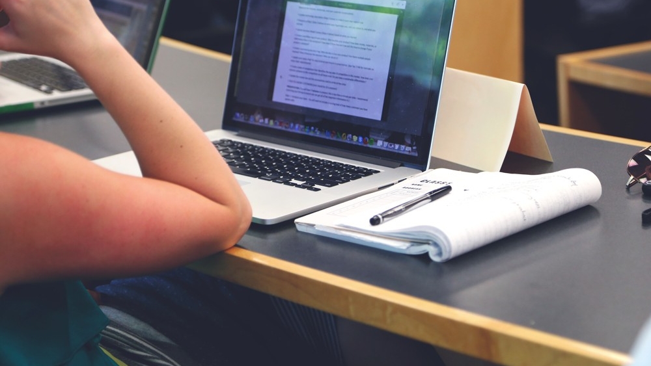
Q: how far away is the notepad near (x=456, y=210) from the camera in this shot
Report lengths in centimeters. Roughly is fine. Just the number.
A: 109
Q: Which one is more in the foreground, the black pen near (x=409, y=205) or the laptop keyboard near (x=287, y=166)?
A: black pen
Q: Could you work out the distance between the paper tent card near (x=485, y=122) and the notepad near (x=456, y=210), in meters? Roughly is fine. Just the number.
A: 0.30
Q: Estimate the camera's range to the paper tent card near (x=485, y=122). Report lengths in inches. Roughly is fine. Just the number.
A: 54
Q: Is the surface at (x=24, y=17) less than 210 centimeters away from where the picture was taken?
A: Yes
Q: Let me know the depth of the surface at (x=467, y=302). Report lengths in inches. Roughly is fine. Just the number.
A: 39
